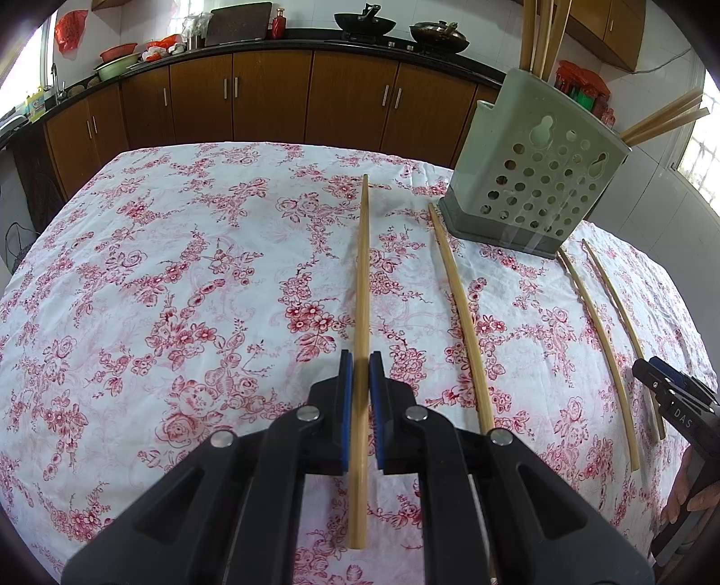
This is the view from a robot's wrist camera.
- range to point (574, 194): 0.17 meters
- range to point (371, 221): 0.21 meters
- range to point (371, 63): 0.90 meters
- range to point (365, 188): 0.23 meters
